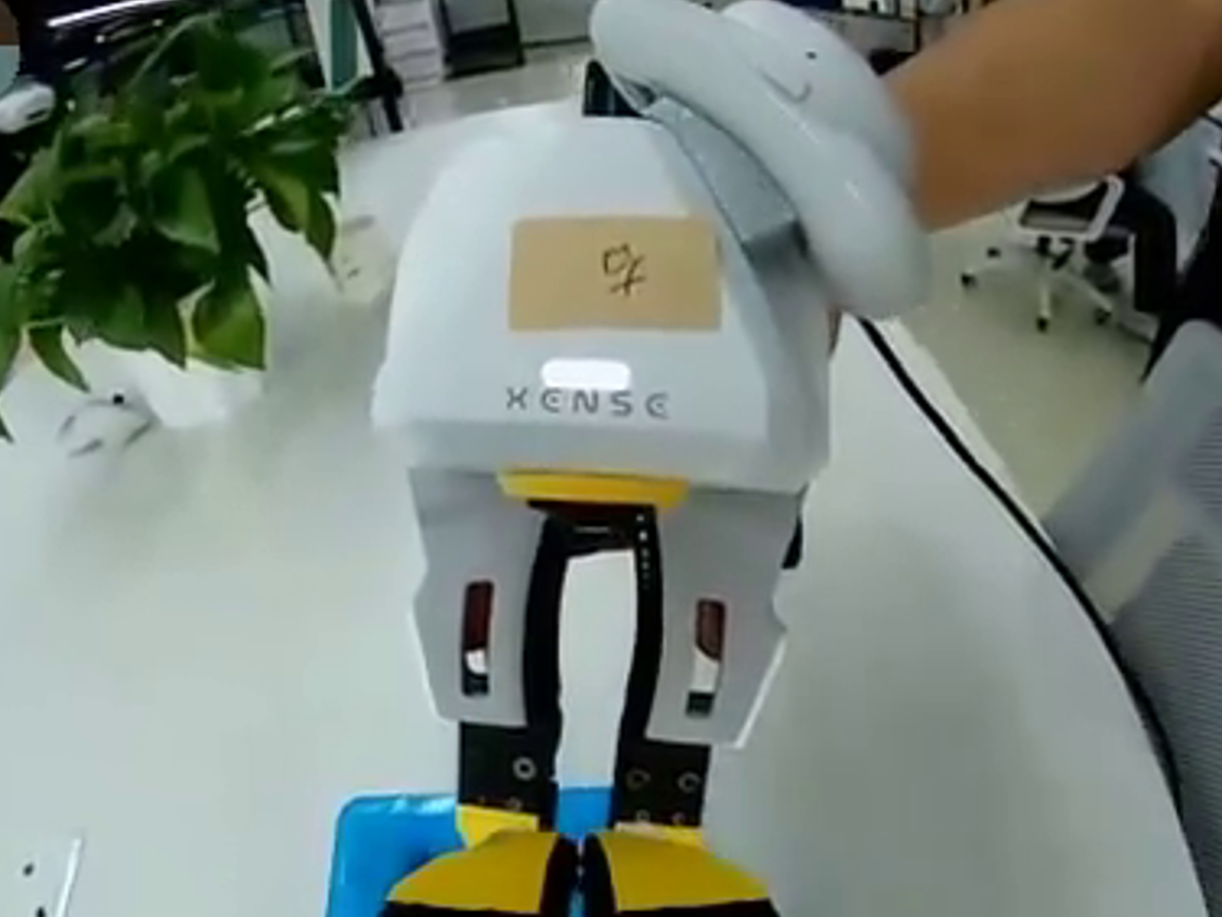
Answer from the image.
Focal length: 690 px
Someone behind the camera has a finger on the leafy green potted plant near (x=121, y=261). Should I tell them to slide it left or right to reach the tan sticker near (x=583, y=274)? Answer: right
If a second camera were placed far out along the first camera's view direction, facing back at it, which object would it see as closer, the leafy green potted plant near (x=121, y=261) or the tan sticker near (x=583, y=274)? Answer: the leafy green potted plant
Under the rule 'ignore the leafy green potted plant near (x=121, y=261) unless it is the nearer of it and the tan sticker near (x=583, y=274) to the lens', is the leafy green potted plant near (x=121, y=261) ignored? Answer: yes
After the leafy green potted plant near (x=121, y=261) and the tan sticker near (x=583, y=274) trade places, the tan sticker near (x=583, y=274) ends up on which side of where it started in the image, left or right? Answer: left
